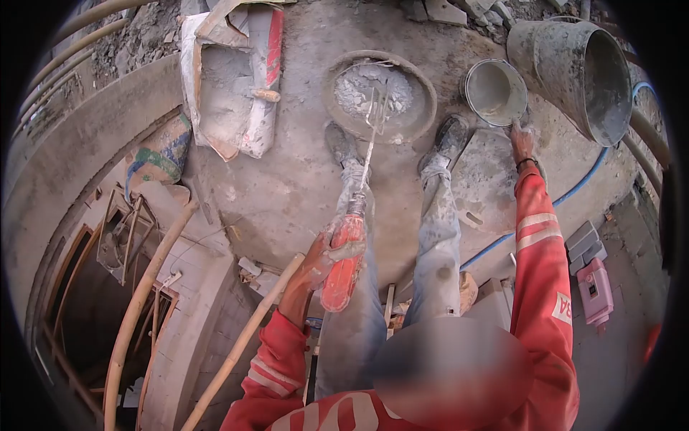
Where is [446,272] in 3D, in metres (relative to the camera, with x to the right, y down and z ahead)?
(0.260, 0.130, 0.480)

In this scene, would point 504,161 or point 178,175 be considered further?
point 178,175

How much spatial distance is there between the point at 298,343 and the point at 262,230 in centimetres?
113.9

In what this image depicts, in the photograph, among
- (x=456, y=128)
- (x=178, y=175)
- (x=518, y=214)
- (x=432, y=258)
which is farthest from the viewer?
(x=178, y=175)

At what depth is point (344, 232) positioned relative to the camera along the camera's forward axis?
364mm

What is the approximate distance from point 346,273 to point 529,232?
0.329 metres

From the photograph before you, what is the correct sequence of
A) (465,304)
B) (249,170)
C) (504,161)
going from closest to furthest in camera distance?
(504,161), (249,170), (465,304)

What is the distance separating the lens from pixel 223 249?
1570 millimetres

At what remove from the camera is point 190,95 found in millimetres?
563

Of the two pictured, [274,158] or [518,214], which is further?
[274,158]

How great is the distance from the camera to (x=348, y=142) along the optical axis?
2.398 feet

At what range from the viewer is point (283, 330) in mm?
312

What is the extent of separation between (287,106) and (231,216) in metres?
0.846

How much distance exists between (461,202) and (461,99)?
46.3 cm

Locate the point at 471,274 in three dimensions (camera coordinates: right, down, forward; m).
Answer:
(0.912, 0.380, 1.293)

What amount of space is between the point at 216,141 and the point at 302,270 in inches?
25.30

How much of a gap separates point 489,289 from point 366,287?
1278 mm

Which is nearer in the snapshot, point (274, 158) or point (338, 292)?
point (338, 292)

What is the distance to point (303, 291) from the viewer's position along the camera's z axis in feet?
1.132

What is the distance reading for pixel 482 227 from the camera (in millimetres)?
817

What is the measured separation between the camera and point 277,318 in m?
0.322

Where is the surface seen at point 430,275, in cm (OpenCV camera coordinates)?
(22.9, 14.0, 50.9)

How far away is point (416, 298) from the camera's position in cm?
51.2
